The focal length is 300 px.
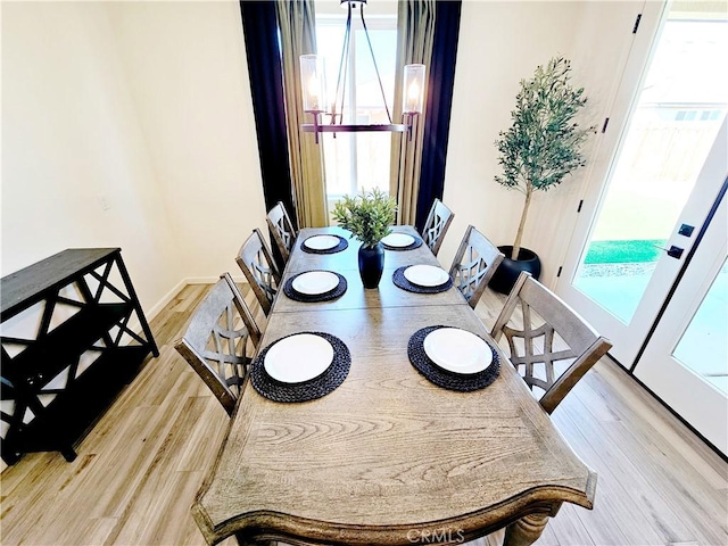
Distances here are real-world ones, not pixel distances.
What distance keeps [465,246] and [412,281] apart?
477 millimetres

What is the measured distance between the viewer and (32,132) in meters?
1.72

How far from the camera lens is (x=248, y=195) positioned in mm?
2941

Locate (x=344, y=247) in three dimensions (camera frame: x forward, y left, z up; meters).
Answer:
(2.01, 0.13, 0.17)

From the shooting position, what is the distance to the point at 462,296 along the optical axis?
1499 millimetres

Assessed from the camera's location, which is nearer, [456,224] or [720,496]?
[720,496]

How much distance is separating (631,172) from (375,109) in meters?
2.05

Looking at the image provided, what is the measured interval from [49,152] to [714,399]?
3963 millimetres

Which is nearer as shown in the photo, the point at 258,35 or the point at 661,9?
the point at 661,9

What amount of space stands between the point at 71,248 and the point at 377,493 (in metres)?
2.39

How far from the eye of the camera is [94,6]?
2.17m

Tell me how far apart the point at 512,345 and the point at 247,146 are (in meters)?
2.69

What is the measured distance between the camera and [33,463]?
153 centimetres

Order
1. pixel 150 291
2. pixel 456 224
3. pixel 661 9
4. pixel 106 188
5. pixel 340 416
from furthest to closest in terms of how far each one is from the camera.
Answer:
pixel 456 224 > pixel 150 291 > pixel 106 188 > pixel 661 9 > pixel 340 416

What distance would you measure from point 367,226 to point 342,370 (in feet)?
2.19

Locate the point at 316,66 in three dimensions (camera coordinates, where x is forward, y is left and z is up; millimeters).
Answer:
(1245, 195, 853)

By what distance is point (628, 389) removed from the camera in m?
1.96

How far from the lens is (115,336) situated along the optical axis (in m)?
2.29

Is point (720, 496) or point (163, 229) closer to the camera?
point (720, 496)

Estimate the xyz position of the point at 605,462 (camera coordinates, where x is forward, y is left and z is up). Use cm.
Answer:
(153, -123, -96)

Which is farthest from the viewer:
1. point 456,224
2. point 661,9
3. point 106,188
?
point 456,224

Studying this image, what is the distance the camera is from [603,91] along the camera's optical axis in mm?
2254

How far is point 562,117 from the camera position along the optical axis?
2230 mm
